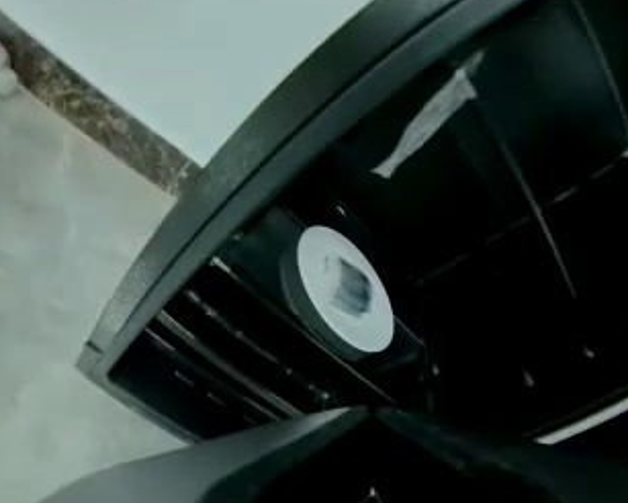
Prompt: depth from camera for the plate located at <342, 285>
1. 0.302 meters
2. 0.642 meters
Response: 1. 0.302 meters

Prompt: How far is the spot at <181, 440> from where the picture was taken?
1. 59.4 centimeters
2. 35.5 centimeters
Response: 2. 35.5 centimeters

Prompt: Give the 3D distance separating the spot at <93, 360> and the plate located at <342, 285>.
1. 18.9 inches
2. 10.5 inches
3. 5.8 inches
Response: 2. 10.5 inches

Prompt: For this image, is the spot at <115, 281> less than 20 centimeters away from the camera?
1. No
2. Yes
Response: 1. No

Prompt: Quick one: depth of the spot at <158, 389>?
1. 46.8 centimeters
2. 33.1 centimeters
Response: 2. 33.1 centimeters

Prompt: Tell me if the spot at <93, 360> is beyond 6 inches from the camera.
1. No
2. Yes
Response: 2. Yes

